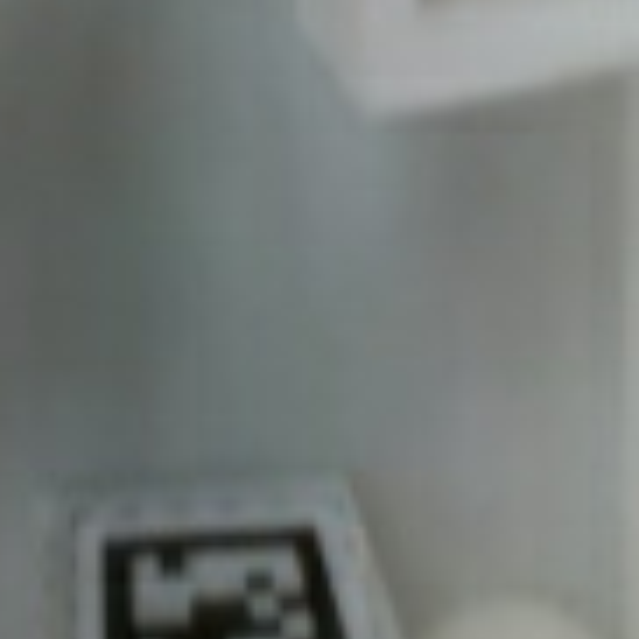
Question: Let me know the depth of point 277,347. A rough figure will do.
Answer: about 11 centimetres

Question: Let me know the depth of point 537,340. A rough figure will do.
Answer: about 11 centimetres

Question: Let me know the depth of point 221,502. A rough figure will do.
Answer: about 11 centimetres

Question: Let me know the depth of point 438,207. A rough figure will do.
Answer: about 11 centimetres

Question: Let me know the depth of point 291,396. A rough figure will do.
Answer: about 11 centimetres

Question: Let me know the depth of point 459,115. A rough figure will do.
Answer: about 11 centimetres

